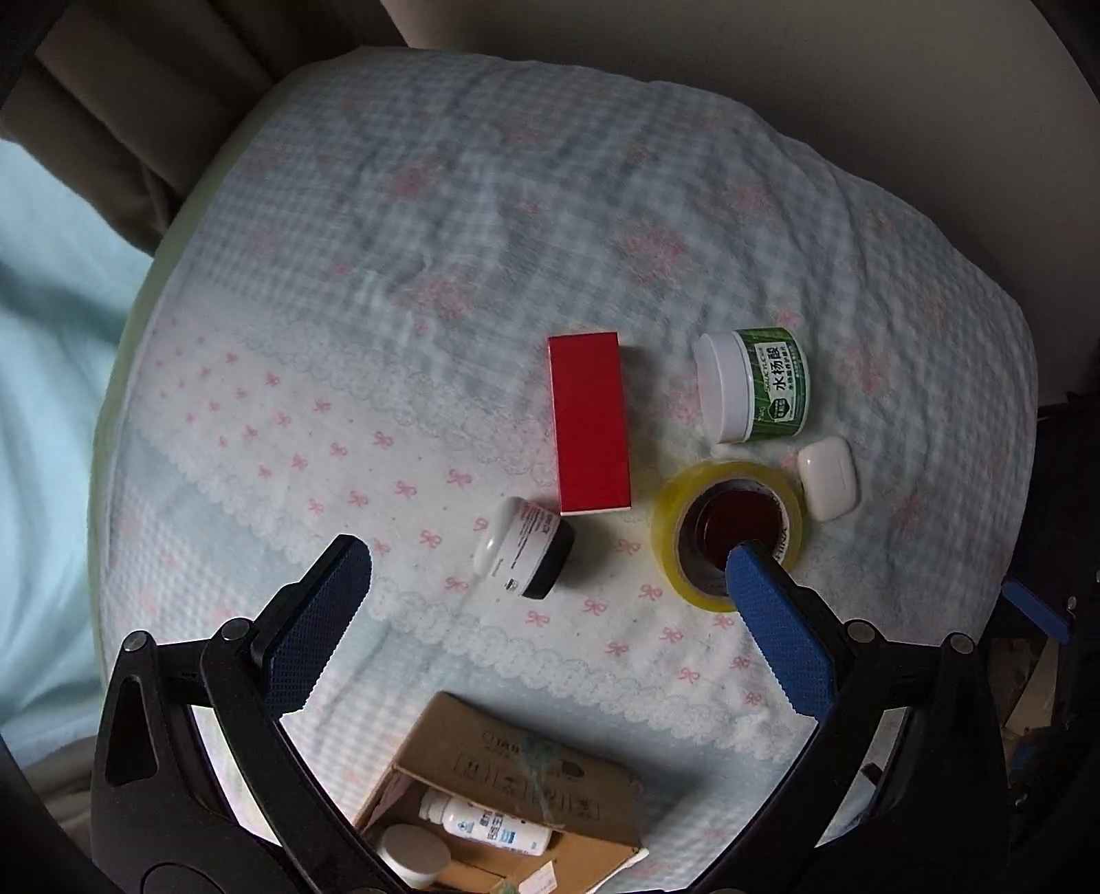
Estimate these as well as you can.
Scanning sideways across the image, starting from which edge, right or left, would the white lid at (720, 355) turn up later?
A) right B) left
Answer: B
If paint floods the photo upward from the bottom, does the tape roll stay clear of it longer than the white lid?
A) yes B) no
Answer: B
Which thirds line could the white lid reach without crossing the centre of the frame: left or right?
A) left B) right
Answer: B
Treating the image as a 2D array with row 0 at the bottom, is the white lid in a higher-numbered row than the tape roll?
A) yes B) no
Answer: A
